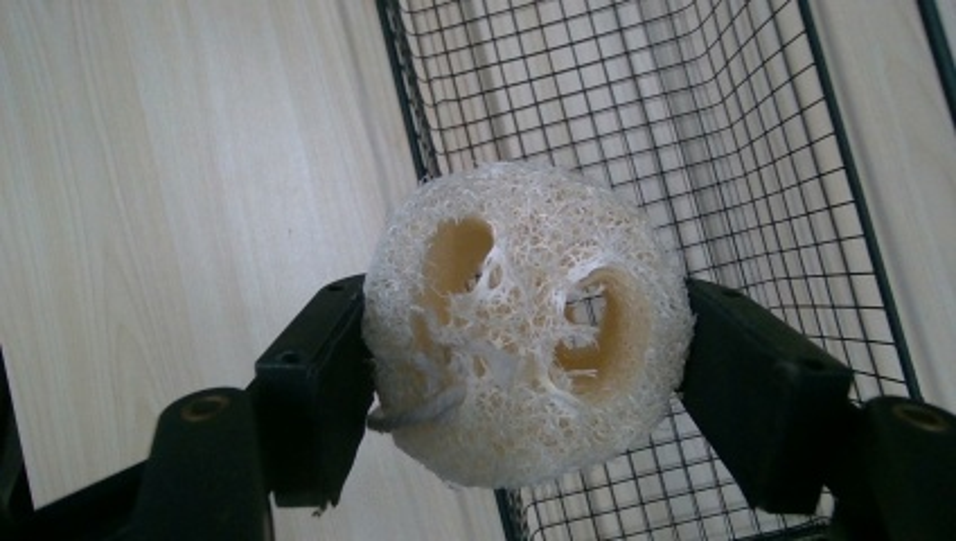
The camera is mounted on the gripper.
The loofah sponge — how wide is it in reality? 2.1 inches
